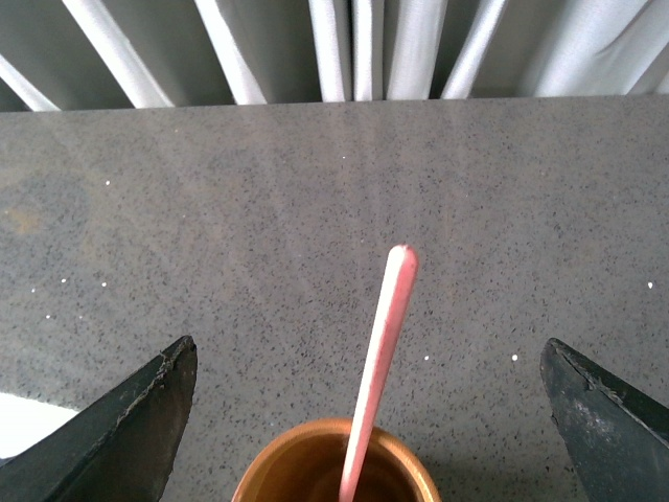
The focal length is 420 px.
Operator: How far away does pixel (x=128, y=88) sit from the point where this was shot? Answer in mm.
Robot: 469 millimeters.
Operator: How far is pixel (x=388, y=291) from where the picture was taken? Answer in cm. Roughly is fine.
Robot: 11 centimeters.
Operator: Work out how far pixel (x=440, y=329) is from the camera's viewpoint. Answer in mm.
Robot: 309 millimeters.
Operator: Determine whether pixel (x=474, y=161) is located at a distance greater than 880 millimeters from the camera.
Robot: No.
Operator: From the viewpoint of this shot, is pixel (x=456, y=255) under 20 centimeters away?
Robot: No.
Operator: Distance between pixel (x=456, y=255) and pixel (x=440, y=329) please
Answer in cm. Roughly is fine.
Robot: 7 centimeters.
